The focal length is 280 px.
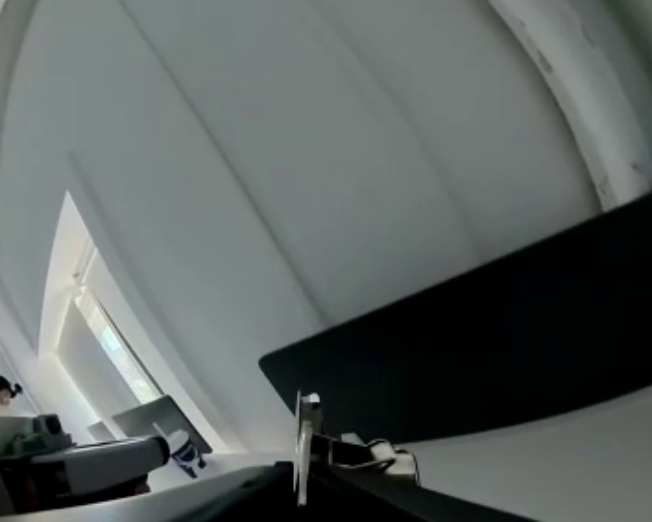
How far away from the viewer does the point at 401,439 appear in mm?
404

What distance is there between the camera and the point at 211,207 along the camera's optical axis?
572mm

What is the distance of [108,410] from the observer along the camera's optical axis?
1540mm

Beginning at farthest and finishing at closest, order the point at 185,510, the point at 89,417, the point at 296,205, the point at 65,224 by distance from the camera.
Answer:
the point at 89,417, the point at 65,224, the point at 296,205, the point at 185,510

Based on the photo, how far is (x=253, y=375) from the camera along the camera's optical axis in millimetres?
640

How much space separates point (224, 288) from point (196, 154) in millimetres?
300

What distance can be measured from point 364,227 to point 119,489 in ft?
1.549

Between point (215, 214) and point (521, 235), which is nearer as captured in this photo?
point (521, 235)

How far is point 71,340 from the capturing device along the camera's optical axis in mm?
1436

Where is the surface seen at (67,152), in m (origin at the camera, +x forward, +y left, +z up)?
(0.717, 0.837, 0.417)

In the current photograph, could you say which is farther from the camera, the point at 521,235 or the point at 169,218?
the point at 169,218

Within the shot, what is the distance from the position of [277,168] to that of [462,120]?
1.019 ft

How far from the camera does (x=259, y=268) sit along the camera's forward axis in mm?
565

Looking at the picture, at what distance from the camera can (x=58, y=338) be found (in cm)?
155.3

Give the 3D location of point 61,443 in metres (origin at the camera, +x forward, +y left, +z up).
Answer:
(0.158, 0.252, -0.160)

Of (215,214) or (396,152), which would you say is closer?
(396,152)

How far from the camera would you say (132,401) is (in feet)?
4.231

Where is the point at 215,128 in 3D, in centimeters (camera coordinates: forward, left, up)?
(53.1, 21.4, 27.5)

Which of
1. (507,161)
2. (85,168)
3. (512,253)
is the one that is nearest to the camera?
(512,253)

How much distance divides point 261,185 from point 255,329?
1.021ft

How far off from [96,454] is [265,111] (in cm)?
54.7

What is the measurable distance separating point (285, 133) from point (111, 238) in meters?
0.625

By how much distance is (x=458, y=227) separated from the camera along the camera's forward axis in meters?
0.428
